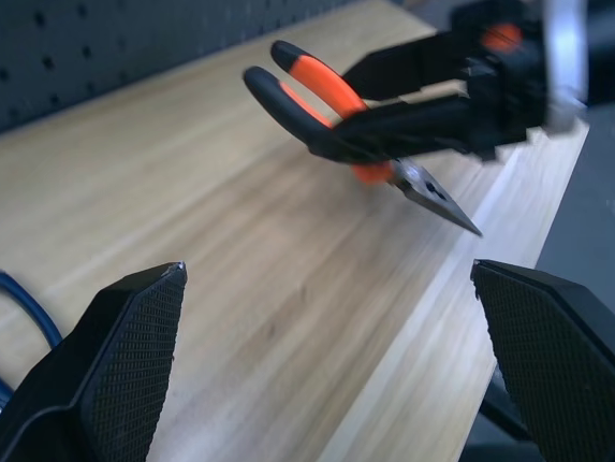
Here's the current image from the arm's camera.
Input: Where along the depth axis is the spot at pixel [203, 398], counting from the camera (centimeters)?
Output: Somewhere near 17.9 centimeters.
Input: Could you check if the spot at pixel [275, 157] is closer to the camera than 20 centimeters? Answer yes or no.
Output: No
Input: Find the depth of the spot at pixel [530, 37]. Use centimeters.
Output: It's roughly 17.1 centimeters from the lens.
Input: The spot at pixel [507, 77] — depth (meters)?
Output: The camera is 0.172 meters from the spot at pixel [507, 77].
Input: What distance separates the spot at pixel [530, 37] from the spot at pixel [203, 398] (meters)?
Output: About 0.201 meters, straight-line.
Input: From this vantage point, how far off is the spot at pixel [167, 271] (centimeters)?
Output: 9.5 centimeters or so.
